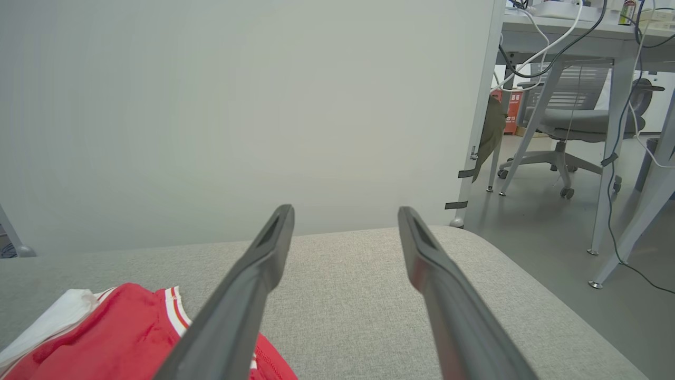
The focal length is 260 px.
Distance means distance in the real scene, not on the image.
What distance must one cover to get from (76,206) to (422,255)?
0.851 m

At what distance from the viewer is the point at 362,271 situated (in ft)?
1.163

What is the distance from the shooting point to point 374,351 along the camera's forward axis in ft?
0.808

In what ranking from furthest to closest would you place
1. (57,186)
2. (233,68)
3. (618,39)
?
(618,39) → (57,186) → (233,68)

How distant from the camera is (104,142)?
56.0cm

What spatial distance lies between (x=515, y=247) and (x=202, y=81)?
125.4 centimetres

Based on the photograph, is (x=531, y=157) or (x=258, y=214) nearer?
(x=258, y=214)

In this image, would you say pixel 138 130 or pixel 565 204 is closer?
pixel 138 130

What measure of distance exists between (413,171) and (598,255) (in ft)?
3.041

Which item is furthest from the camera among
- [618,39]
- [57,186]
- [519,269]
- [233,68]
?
[618,39]

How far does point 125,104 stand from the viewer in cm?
53.4

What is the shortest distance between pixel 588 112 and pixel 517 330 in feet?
5.581

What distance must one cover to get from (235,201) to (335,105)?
13.34 inches

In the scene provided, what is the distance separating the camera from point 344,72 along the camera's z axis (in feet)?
1.825

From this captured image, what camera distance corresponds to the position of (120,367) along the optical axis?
220 millimetres

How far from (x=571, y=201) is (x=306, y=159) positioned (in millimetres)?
1572

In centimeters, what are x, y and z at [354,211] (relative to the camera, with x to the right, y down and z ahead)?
(4.9, 6.2, 69.8)

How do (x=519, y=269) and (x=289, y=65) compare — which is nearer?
(x=519, y=269)

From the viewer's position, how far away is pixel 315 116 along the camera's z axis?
0.588 metres

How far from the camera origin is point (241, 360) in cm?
6.1

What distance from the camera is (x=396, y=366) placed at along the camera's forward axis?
9.15 inches

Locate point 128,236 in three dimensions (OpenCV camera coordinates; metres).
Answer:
(-0.537, 0.124, 0.656)

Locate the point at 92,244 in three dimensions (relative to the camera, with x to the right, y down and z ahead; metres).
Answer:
(-0.640, 0.146, 0.655)
